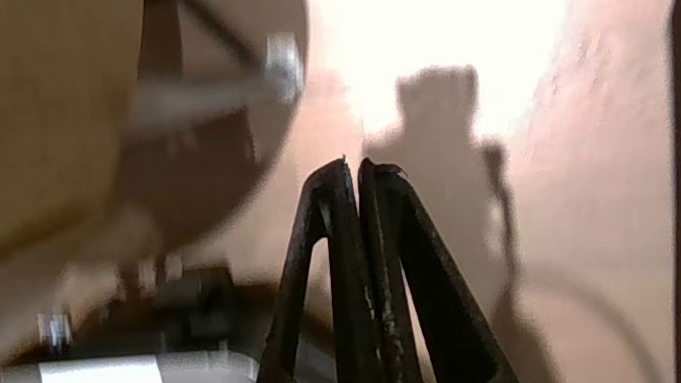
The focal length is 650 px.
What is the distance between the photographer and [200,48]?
63.4 cm

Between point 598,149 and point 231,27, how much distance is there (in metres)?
0.360

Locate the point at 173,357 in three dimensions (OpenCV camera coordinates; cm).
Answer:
(-11.8, 11.6, 44.7)

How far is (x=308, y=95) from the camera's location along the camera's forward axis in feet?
2.073

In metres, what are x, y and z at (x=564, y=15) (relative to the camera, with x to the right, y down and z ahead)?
(0.191, -0.152, 0.580)

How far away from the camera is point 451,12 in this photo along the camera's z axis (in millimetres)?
595

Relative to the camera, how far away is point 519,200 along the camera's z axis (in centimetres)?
61.1

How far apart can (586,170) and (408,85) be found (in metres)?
0.175

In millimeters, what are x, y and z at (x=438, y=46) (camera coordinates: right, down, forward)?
(87, -132, 603)

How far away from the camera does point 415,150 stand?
620 mm

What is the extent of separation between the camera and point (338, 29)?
617 millimetres

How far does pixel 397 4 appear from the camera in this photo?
60.3 cm

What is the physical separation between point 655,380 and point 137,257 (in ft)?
1.709

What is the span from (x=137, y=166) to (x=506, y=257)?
385 mm

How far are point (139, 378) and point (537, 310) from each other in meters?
0.371

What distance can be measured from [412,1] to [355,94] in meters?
0.098

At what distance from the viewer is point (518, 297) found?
0.624m

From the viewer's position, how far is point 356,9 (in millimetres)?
611
